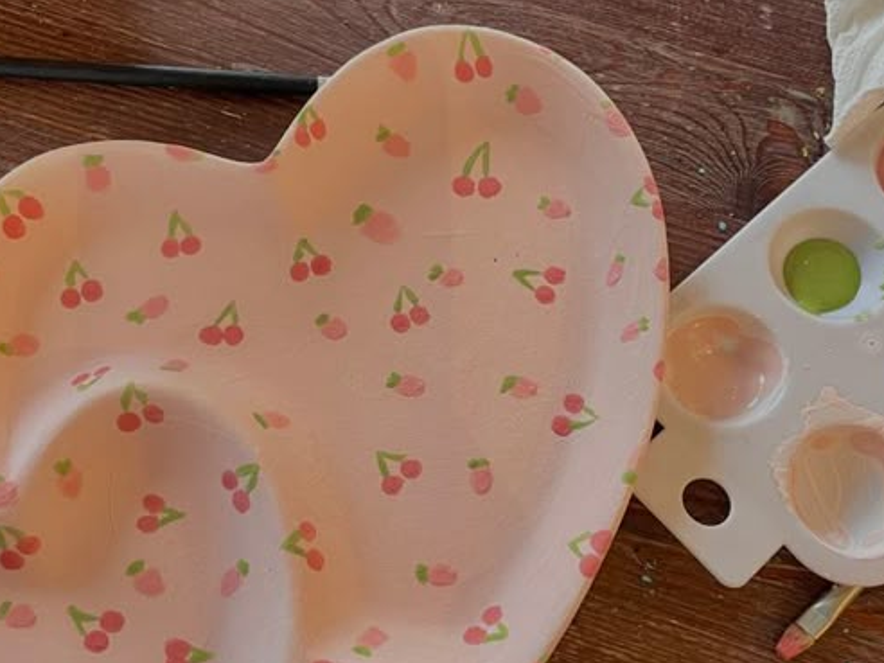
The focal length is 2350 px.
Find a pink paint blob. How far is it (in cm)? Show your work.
Pixel: (723, 365)
Opposite edges: (667, 358), (784, 372)
Span in the image = √((784 - 667)² + (372 - 358)²) = 118 px
True span ≈ 3.0 cm
Distance from the camera = focal length × true span / span in the image = 2350 × 3.0 / 118 = 59.7 cm
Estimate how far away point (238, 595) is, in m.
0.56
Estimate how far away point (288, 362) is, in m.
0.58
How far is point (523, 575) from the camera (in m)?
0.57
